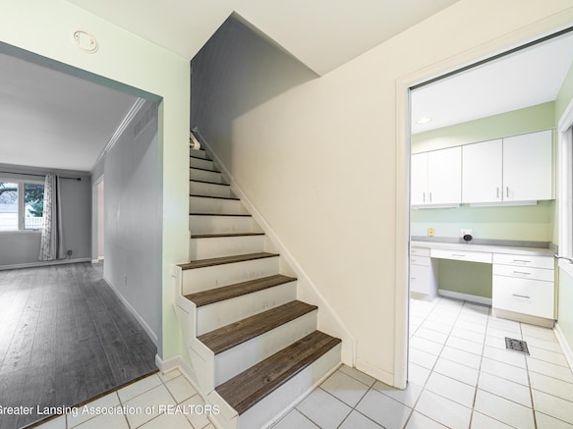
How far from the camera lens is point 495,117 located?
3119 millimetres

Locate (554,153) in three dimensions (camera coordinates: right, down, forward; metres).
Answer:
(2.96, -0.68, 2.71)

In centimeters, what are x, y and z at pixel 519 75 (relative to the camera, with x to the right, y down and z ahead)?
(217, -130, 227)

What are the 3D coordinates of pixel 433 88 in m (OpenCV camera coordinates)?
(1.53, -1.32, 2.51)

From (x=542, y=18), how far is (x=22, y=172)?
8.68 m

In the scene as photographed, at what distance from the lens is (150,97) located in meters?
1.64

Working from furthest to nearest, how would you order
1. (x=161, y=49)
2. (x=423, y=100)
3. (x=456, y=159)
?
(x=456, y=159) → (x=423, y=100) → (x=161, y=49)

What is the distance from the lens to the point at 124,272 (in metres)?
2.99

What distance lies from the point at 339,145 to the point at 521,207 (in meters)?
2.78

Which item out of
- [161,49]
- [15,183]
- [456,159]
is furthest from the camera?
[15,183]

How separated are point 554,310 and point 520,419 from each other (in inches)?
70.6

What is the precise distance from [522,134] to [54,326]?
18.8ft

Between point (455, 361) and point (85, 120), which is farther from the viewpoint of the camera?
point (85, 120)

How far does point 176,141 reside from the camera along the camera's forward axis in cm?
172

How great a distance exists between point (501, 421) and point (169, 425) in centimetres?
185

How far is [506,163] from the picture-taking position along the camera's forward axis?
2.99 metres

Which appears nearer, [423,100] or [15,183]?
[423,100]

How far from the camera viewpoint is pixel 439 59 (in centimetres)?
139

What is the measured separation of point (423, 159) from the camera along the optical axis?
3.66m

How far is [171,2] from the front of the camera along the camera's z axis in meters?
1.26

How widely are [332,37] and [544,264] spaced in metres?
3.08

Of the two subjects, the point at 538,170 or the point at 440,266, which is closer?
the point at 538,170

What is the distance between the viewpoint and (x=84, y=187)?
6.25 m
